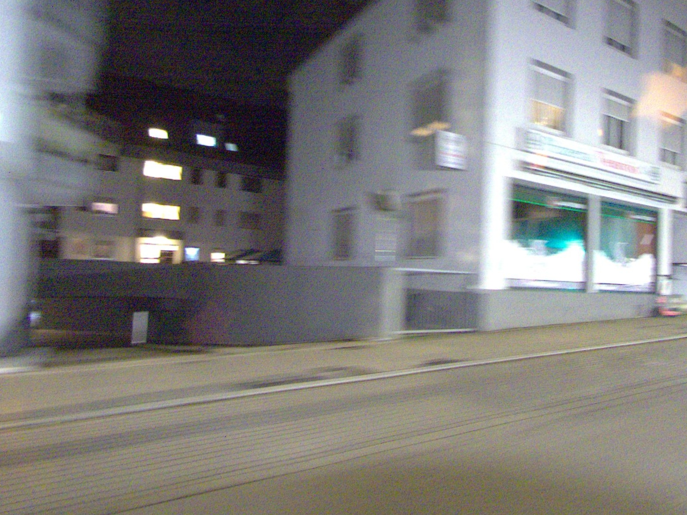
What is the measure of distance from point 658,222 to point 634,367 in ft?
30.2

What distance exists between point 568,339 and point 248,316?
34.2 ft

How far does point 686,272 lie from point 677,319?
13.2 feet

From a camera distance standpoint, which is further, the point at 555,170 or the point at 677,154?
the point at 677,154

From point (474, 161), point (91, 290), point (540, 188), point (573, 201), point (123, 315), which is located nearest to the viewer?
point (474, 161)

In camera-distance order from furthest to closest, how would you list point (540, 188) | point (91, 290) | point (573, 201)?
1. point (91, 290)
2. point (573, 201)
3. point (540, 188)

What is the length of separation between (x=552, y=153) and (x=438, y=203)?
3.00 metres

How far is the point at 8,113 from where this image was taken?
6896 millimetres

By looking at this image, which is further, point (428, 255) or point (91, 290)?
point (91, 290)

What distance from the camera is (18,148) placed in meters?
8.14

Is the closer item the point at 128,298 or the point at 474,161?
the point at 474,161

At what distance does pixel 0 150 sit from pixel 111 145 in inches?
1062

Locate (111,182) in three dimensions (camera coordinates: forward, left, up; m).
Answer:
(31.01, 15.46, 4.76)

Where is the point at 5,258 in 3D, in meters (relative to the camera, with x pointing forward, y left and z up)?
(10.45, 7.56, -0.01)

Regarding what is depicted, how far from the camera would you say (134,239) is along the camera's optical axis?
3172 centimetres

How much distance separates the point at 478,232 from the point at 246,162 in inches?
1102

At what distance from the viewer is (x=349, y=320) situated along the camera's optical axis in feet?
33.9

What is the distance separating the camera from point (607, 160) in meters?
12.8

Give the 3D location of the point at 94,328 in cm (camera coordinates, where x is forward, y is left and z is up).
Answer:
(2723, 1452, -395)

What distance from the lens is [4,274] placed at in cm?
1019

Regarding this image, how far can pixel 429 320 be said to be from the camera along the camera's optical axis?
471 inches

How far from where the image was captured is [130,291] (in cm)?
2429

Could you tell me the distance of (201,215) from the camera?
3434cm
